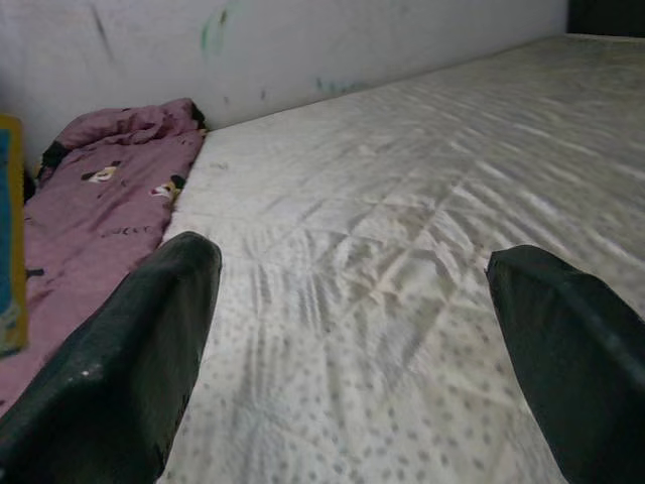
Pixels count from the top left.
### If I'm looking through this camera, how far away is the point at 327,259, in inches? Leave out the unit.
21.6

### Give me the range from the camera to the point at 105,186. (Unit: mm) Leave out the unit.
949

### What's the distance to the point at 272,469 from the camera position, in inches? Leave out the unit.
12.6

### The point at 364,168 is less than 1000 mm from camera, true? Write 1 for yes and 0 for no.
1

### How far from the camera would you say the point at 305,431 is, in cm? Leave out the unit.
34.2

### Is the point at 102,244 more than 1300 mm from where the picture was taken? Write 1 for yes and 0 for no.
0

